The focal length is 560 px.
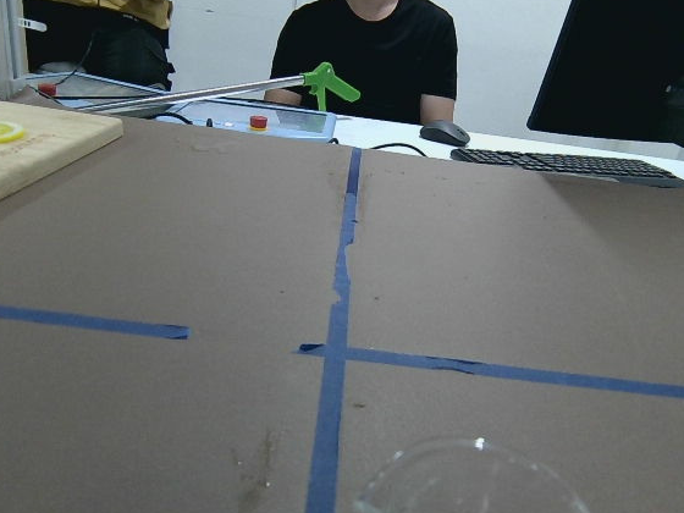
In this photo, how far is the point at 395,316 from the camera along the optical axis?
31.5cm

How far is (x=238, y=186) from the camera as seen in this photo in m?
0.475

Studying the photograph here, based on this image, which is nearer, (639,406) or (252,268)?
(639,406)

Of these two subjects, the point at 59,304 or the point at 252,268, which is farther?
the point at 252,268

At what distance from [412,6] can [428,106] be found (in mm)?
251

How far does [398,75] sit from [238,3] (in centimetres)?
122.7

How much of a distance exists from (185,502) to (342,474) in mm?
56

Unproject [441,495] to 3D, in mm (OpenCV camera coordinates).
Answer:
(36, 86, 206)

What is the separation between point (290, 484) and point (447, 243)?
253 millimetres

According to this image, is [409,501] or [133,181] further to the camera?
[133,181]

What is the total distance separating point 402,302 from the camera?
0.332 m

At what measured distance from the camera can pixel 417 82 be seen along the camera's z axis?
1.421 meters

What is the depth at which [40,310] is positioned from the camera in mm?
280

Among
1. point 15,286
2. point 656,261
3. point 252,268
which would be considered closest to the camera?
point 15,286

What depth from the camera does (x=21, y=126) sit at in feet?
1.565

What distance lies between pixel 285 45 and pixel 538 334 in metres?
1.294

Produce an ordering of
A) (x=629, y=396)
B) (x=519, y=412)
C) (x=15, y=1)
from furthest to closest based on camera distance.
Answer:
1. (x=15, y=1)
2. (x=629, y=396)
3. (x=519, y=412)

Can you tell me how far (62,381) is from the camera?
23.7cm

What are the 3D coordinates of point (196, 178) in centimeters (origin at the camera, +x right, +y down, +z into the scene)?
(-12.3, -6.6, 48.1)

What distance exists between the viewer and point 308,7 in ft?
4.722

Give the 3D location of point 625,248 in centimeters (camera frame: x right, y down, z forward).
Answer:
(23.2, -0.6, 45.6)

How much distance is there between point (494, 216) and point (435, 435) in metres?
0.292

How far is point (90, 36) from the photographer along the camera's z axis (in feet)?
4.959
